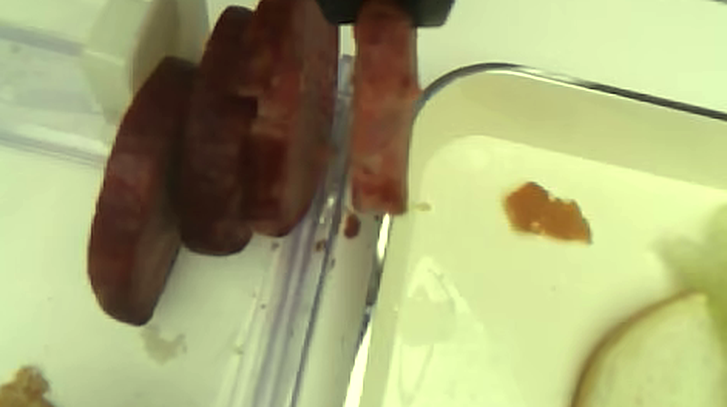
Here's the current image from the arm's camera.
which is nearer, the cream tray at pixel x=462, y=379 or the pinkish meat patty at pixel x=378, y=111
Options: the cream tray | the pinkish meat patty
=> the pinkish meat patty
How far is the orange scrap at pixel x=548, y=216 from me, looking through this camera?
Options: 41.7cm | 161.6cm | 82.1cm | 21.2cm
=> 21.2cm
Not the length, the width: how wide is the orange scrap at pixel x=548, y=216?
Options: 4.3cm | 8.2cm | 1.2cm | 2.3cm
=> 1.2cm
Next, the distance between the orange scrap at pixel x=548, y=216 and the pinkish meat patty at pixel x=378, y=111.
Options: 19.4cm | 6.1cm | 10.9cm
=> 10.9cm
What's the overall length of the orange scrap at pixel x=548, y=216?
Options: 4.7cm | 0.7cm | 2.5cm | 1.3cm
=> 2.5cm
